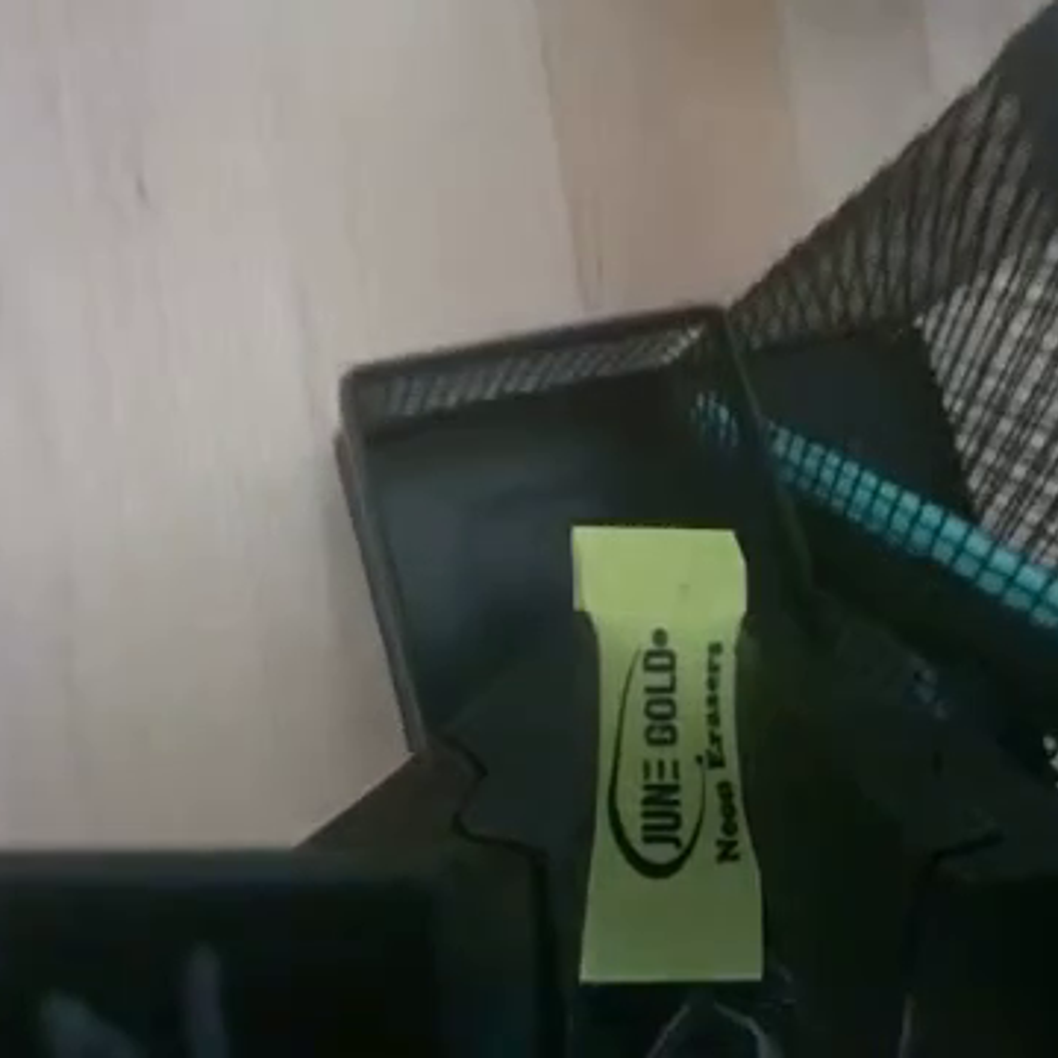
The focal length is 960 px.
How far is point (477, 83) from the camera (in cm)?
16.5
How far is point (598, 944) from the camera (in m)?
0.09
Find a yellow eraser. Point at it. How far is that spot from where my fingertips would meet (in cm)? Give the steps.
Where the fingertips would meet: pixel (660, 689), depth: about 10.9 cm
Yellow eraser: pixel (665, 747), depth: about 9.8 cm
Forward = object depth - fingertip depth = 9.8 - 10.9 = -1.1 cm
Right of the fingertips: about 0.0 cm
Down from the fingertips: about 0.4 cm
Straight-line distance = sqrt(forward^2 + right^2 + down^2) = sqrt((-1.1)^2 + 0.0^2 + 0.4^2) = 1.2 cm
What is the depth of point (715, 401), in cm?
13.7
